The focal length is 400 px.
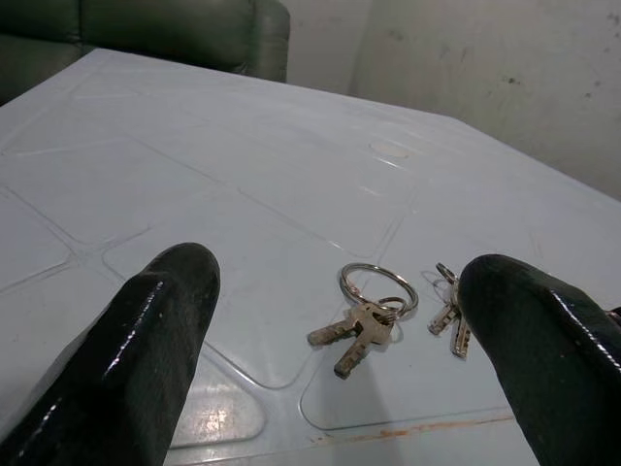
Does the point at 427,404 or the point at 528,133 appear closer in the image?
the point at 427,404

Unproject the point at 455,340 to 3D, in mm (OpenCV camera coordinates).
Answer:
(67, 52, 189)

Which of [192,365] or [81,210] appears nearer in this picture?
[192,365]

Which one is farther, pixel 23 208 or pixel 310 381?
pixel 23 208

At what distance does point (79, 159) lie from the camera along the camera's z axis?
0.872 ft

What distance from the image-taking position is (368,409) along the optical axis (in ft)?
0.468

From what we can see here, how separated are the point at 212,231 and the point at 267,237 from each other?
3.1 cm

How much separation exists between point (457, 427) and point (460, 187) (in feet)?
1.059

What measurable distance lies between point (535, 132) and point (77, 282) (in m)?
0.979

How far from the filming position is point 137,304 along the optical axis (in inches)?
2.67

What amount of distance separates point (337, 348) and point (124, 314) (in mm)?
113

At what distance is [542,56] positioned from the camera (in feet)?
2.934

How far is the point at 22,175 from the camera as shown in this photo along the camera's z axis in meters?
0.230

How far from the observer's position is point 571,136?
84.3 centimetres

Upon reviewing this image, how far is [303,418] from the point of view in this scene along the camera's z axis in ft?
0.434

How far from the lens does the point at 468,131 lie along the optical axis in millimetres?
821

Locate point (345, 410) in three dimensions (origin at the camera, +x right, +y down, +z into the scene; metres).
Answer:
(0.011, 0.064, 0.140)

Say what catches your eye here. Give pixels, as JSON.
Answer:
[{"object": "large-ring keys", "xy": [370, 312]}]
